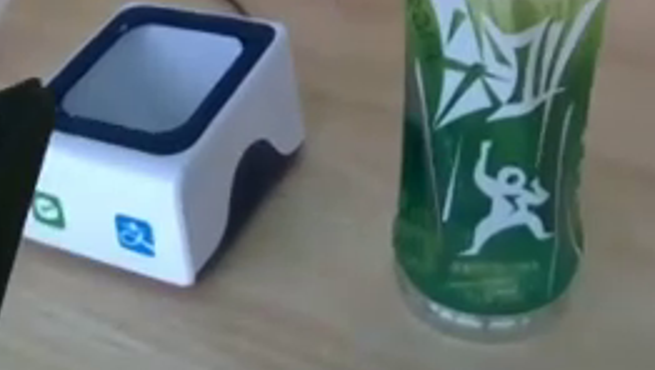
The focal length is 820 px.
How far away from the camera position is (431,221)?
0.28m

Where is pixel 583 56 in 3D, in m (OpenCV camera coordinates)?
(0.075, -0.038, 0.240)

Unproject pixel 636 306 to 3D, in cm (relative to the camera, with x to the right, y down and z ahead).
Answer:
(10.6, 4.1, 28.4)

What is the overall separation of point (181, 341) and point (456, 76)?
0.14 m

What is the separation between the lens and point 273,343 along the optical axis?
0.943 ft

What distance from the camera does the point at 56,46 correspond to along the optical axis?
0.48 meters

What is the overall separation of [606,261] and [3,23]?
407 mm

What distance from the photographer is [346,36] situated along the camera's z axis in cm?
44.8

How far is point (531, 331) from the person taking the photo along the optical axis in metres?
0.28

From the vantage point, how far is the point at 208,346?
290 millimetres

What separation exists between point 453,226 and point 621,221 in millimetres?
84

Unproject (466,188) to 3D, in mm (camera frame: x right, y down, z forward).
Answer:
(44, 1, 263)

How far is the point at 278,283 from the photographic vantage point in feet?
1.02

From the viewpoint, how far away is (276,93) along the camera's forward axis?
0.34 metres

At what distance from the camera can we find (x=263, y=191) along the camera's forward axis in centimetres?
34.7

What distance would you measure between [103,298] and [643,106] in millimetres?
250
